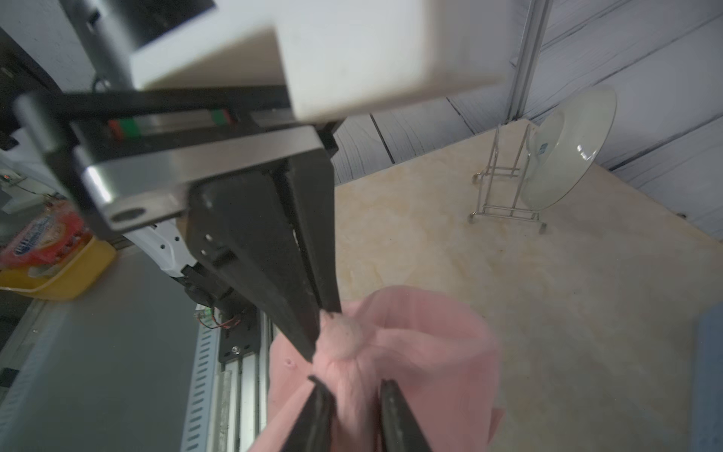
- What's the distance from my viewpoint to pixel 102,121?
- Its depth is about 6 centimeters.
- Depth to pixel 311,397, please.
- I'd say 8 centimeters.
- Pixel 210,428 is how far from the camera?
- 37 centimeters, roughly.
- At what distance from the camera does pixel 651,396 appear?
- Around 29 centimeters.
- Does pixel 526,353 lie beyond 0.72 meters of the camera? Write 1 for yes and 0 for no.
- 0
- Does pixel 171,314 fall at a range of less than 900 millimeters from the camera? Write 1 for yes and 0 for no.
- 1
